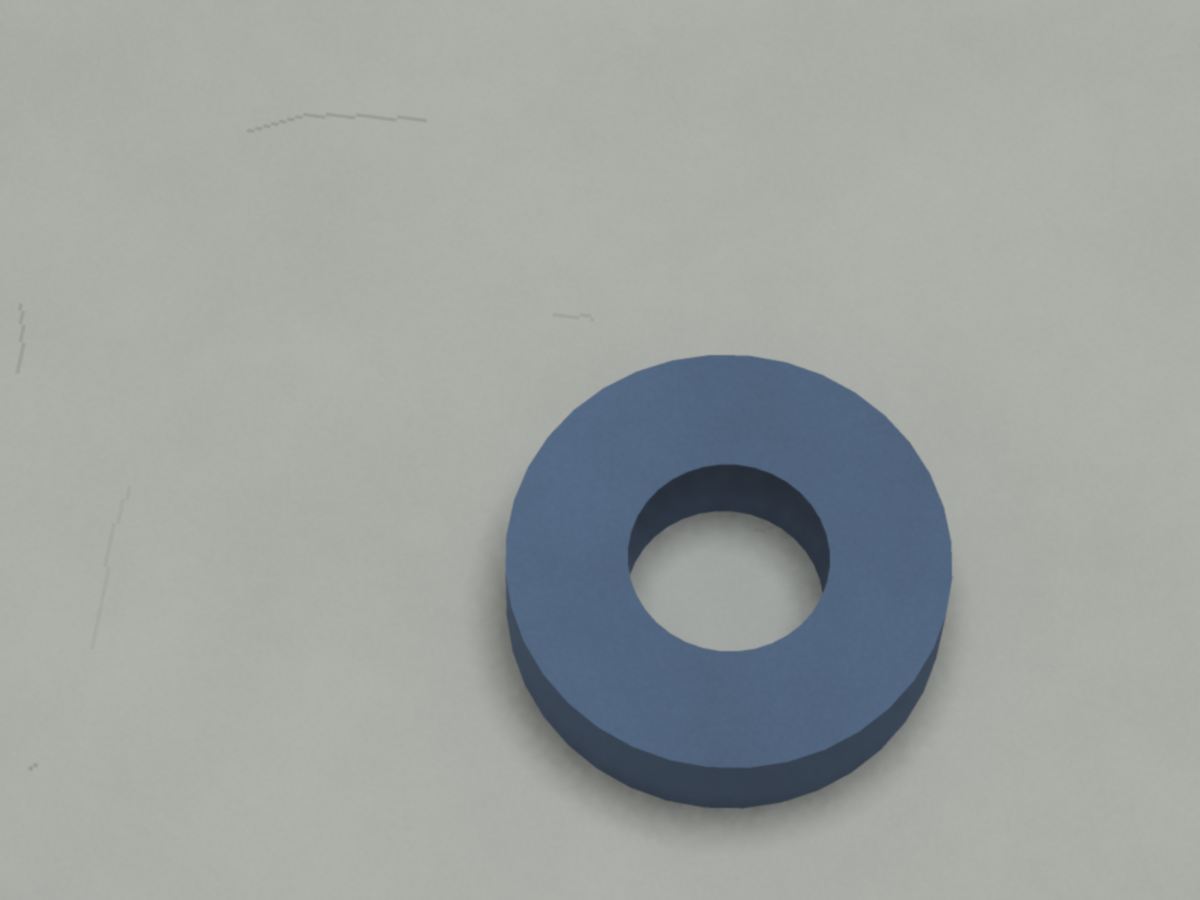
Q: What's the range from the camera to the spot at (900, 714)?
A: Estimated at 26.5 inches.
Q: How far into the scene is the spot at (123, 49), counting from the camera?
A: The depth is 28.7 inches.
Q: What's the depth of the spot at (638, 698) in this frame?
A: Looks like 26.1 inches.
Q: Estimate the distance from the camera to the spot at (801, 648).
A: That's 26.2 inches.
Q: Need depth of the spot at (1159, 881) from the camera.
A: I'd say 26.4 inches.
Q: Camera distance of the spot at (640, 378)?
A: 26.9 inches or so.
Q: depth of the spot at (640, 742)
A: The camera is 25.9 inches from the spot at (640, 742).
